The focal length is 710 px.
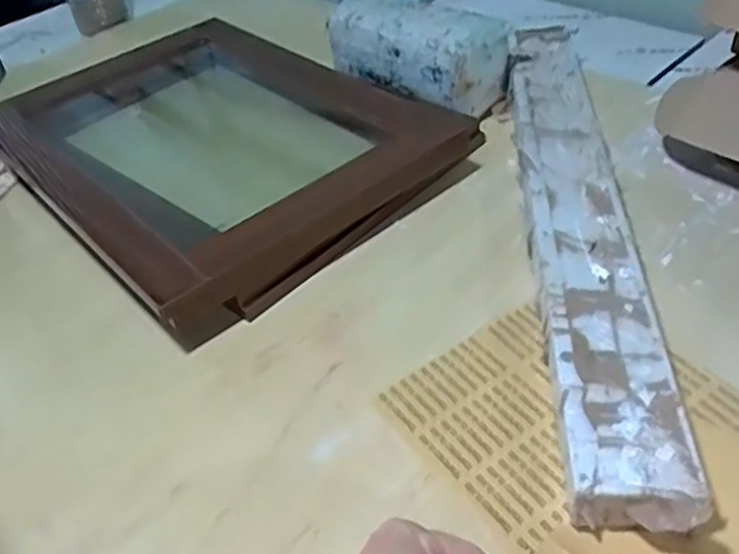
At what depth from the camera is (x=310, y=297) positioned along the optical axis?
63.2cm

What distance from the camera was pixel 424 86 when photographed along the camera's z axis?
810mm

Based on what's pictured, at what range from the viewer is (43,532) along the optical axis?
1.606 ft

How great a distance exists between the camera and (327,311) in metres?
0.617

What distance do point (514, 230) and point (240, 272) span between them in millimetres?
269

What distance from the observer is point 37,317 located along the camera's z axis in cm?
66.4

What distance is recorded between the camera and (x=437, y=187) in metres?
0.742

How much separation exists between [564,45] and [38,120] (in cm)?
64.7

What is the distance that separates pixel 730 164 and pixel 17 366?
70.8 centimetres

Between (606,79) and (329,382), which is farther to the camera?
(606,79)

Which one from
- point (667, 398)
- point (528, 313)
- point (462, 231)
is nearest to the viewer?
point (667, 398)

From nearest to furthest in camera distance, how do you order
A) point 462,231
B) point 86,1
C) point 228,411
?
point 228,411 < point 462,231 < point 86,1

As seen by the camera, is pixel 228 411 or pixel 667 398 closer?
pixel 667 398

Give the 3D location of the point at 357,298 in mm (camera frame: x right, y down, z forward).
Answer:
(-10, 19, 628)

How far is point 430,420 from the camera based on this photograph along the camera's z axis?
523 mm

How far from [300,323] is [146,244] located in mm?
149

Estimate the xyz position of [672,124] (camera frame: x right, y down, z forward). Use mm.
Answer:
(316, -159, 737)

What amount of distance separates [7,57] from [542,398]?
3.399 ft

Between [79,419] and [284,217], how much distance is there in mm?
233

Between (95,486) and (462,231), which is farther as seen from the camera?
(462,231)

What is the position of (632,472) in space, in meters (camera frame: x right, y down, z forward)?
(0.161, 0.120, 0.436)

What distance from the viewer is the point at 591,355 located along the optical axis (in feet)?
1.670

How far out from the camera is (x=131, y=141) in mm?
974
